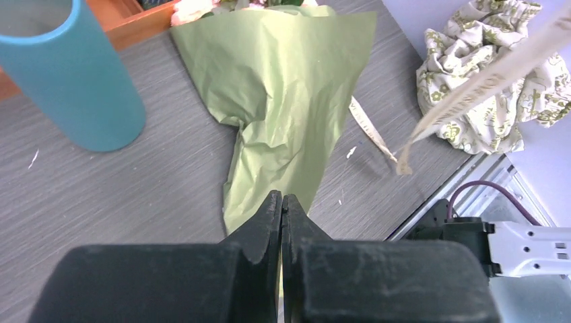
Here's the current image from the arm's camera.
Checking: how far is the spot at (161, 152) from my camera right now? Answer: 40.1 cm
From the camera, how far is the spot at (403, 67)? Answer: 58.7 cm
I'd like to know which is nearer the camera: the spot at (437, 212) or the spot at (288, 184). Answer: the spot at (288, 184)
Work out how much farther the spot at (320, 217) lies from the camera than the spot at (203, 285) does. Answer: 42.4 cm
